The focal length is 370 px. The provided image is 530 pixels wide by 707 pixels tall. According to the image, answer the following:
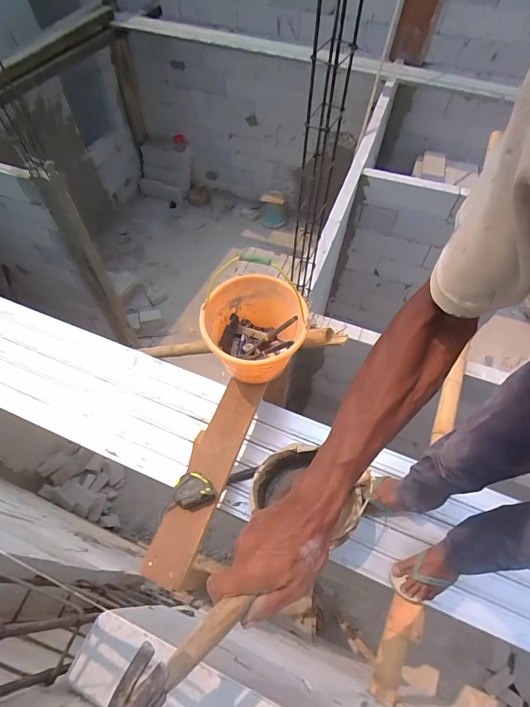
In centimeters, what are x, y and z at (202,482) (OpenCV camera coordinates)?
(-15.8, 32.5, 93.8)

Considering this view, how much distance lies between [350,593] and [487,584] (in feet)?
5.253

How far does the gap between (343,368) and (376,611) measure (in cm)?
162.5

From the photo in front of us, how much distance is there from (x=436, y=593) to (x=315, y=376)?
111.1cm

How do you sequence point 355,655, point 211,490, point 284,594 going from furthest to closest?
1. point 355,655
2. point 211,490
3. point 284,594

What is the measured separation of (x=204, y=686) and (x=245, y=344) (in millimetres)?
823

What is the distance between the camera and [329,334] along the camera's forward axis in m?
1.214

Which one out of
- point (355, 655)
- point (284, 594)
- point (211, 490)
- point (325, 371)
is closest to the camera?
point (284, 594)

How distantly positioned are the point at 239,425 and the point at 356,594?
1985 mm

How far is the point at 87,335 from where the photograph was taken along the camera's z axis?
1513mm

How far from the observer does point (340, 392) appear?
6.698 feet

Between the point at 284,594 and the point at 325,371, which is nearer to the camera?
the point at 284,594

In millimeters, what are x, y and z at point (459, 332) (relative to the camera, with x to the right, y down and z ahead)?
(199, -21, 379)

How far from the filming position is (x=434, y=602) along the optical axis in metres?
1.022

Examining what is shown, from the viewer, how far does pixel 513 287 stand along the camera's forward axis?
29.9 cm

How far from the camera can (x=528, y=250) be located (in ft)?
0.877

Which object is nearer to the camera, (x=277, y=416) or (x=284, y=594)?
(x=284, y=594)

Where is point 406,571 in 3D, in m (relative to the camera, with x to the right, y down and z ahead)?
(0.400, 0.615, 1.045)

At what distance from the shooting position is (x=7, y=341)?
59.44 inches

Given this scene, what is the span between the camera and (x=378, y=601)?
2.358 metres

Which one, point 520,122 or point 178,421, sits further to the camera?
point 178,421

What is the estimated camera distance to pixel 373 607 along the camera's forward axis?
7.666ft

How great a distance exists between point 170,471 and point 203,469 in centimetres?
30.3
